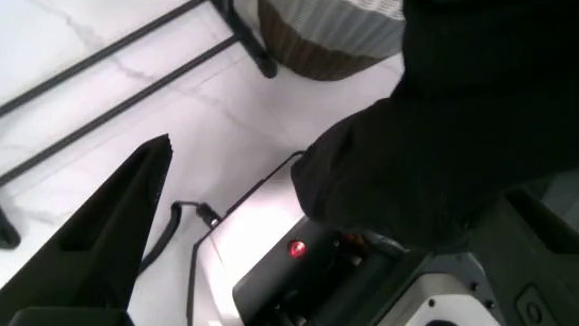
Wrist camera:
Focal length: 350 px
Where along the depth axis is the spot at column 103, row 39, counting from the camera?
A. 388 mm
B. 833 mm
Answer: B
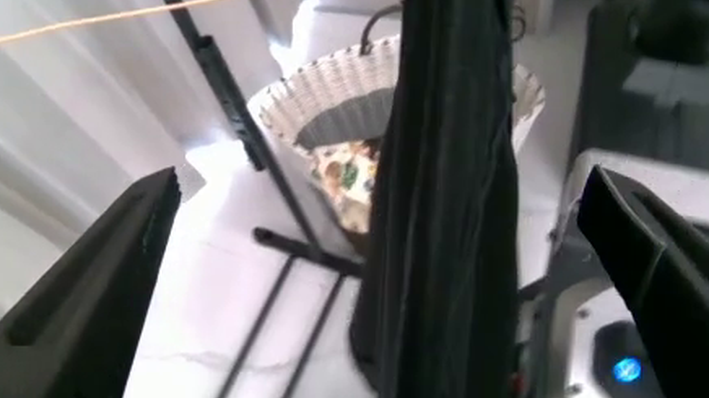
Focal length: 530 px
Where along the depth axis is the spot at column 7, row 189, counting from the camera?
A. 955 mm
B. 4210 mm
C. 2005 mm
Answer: A
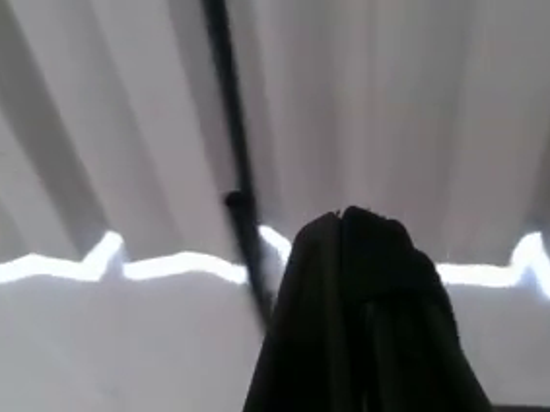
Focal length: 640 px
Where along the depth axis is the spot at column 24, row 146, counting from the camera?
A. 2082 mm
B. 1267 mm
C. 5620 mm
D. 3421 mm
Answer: B
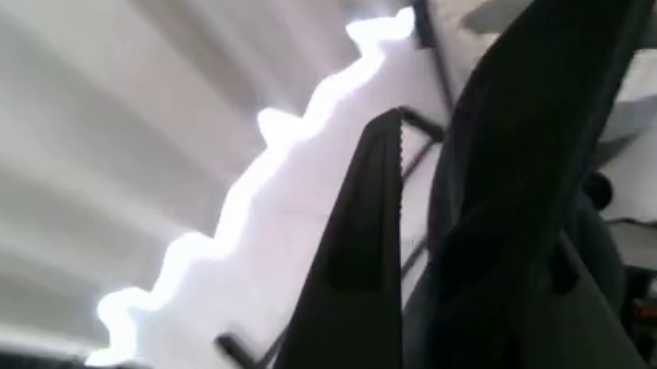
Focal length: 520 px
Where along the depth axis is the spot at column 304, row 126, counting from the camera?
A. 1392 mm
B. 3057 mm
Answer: A
